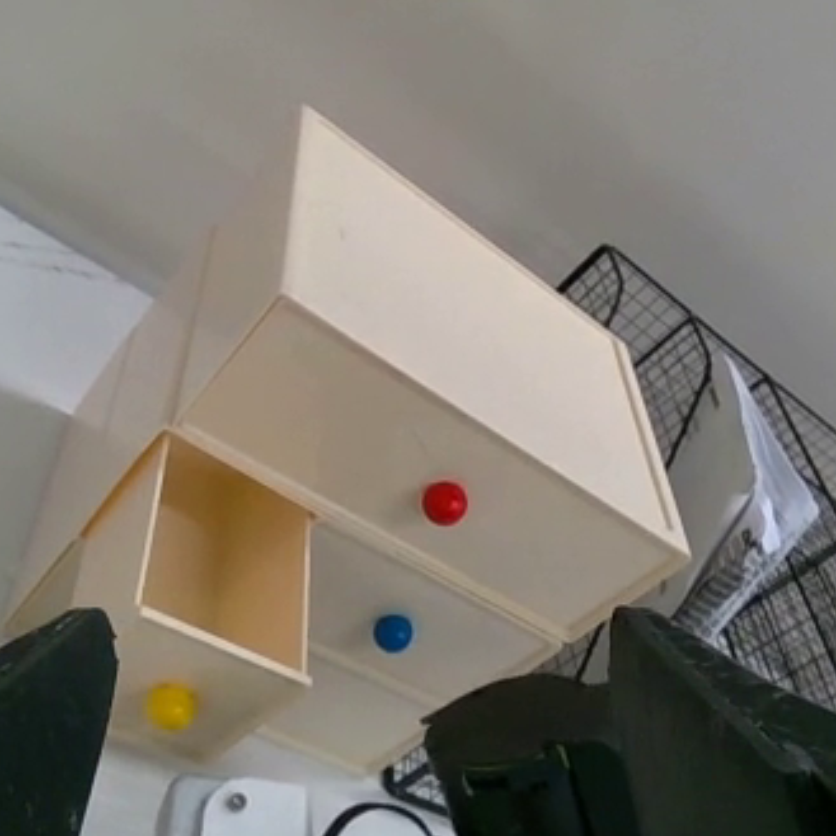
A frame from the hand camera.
[request] Suppose I rotate this shot 90° counterclockwise to make it portrait. Will the red knob sit higher or lower in the frame than the yellow ball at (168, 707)?
[reply] Higher
[request] If I want a cropped picture showing the yellow ball without the red knob, should I cut from the right or left side?
[reply] Right
[request] With a dark bar growing down from the image's top, would the red knob stay uncovered longer than the yellow ball?
[reply] No
